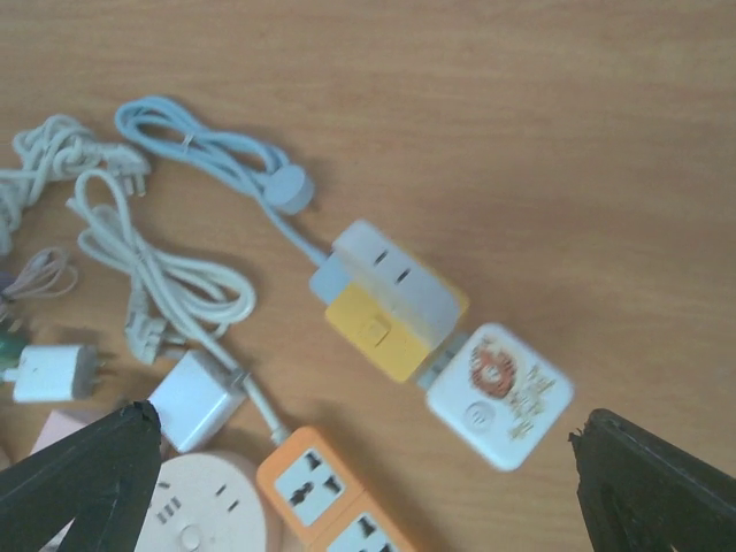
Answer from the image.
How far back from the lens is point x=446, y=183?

Point x=446, y=183 lies at roughly 35.6 cm from the camera.

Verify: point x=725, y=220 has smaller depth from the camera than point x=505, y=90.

Yes

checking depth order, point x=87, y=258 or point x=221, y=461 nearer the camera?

Out of point x=87, y=258 and point x=221, y=461, closest to the camera is point x=221, y=461.

